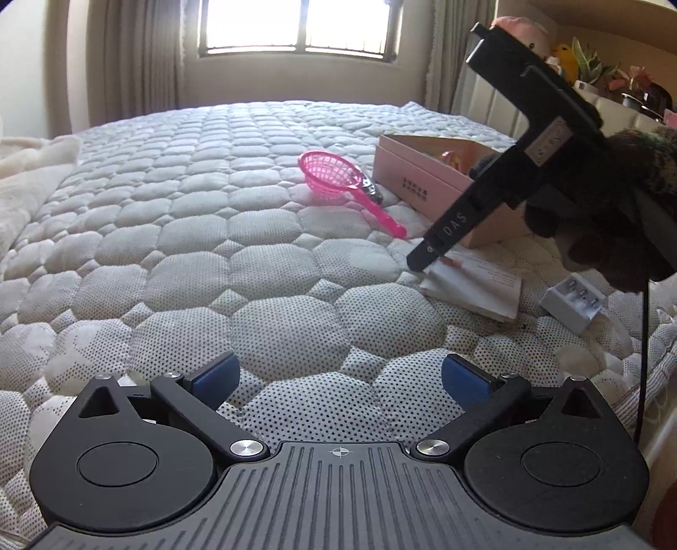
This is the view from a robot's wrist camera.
distance from point (322,100) to point (499,117) (cm):
120.4
distance camera to point (291,432) (cm):
13.9
depth at point (457,311) (cm):
22.0
farther from lens, point (322,100) or point (499,117):
point (322,100)
measured depth of point (198,140) (cm):
58.2
point (433,323) depth (from camera) (cm):
20.8
point (428,417) range from camera (cm):
14.9
